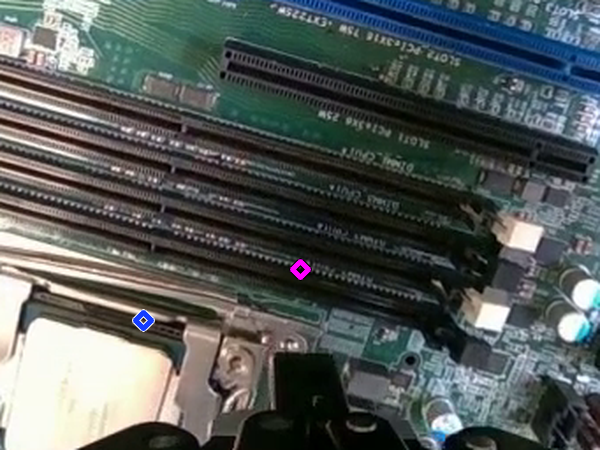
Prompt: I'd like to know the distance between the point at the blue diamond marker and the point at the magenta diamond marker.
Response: About 4.2 cm apart.

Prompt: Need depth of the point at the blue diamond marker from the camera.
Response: It's about 17.6 cm away.

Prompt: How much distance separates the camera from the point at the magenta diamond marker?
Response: Close to 17.6 cm.

